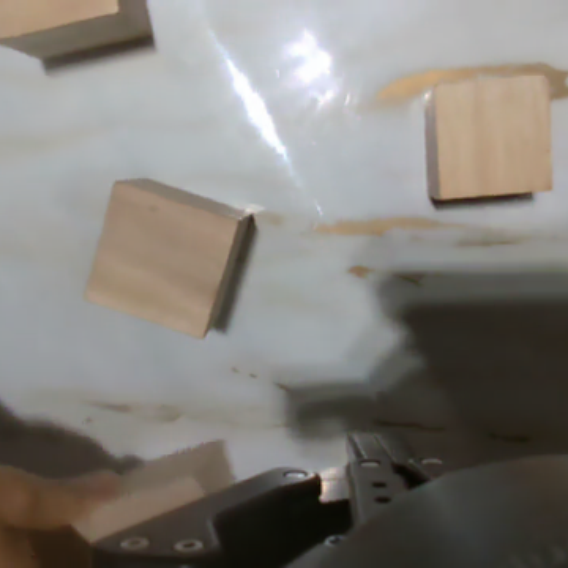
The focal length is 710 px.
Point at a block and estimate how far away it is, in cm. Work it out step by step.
Pixel: (488, 112)
Edges: (486, 79), (491, 196)
Apparent size = √((491 − 486)² + (196 − 79)²) = 117 px
Physical size ≈ 5.0 cm
Distance = focal length × physical size ÷ apparent size = 710 × 5.0 ÷ 117 = 30.3 cm
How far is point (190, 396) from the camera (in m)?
0.399
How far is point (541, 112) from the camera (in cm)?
30.9
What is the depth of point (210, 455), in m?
0.402
